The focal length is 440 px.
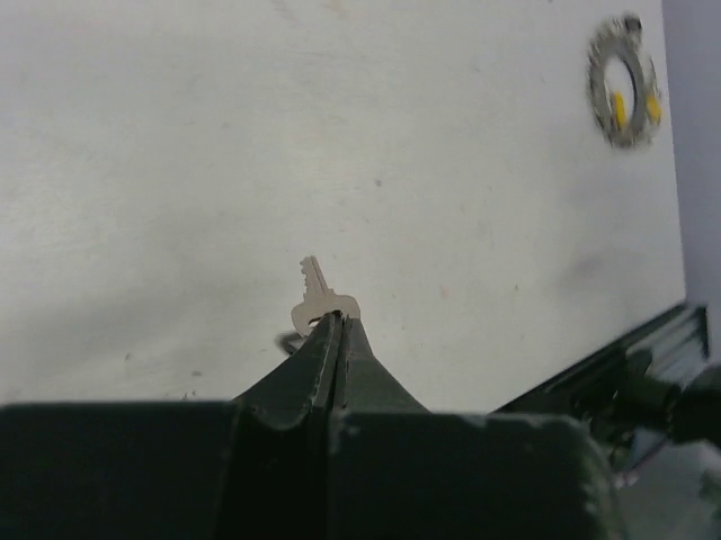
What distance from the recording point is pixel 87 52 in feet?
0.738

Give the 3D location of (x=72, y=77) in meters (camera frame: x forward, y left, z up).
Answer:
(0.221, 0.144, 0.100)

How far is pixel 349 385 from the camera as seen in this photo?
87mm

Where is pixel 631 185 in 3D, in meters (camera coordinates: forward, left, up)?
(0.576, -0.359, 0.118)

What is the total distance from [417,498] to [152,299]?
245 mm

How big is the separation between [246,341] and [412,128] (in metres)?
0.210

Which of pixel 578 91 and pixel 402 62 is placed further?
pixel 578 91

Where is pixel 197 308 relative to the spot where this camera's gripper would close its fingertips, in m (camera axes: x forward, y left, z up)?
(0.109, 0.089, -0.003)

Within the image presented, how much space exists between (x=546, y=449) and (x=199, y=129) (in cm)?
26.8

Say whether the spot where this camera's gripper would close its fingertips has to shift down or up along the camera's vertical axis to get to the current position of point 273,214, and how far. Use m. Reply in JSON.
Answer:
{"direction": "up", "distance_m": 0.056}

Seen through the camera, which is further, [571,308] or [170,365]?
[571,308]

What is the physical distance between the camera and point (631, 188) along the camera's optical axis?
0.576 meters

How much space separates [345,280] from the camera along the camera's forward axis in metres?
0.318

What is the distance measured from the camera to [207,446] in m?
0.032

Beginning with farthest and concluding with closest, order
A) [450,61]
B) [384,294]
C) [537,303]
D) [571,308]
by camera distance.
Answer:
[571,308] → [537,303] → [450,61] → [384,294]

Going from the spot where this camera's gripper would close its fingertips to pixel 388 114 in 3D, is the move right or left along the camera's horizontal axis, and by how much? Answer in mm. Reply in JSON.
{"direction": "right", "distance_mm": 28}

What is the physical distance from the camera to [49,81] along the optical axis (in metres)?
0.216

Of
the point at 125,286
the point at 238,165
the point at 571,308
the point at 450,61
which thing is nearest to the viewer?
the point at 125,286

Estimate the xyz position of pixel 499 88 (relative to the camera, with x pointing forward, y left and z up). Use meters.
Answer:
(0.418, -0.134, 0.178)

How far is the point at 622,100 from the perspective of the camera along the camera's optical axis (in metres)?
0.560

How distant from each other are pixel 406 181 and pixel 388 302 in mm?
96

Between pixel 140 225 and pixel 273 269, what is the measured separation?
82 mm

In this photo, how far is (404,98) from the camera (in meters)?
0.349

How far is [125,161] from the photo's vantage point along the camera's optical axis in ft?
0.772

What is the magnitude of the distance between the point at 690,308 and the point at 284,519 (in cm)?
84.9

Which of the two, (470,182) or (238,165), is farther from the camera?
(470,182)

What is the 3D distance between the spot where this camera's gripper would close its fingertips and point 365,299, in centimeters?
17.9
